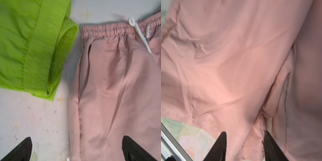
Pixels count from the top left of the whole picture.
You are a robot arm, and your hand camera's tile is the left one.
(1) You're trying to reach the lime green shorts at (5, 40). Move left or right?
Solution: Left
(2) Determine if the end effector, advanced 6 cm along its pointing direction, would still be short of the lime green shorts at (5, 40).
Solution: Yes
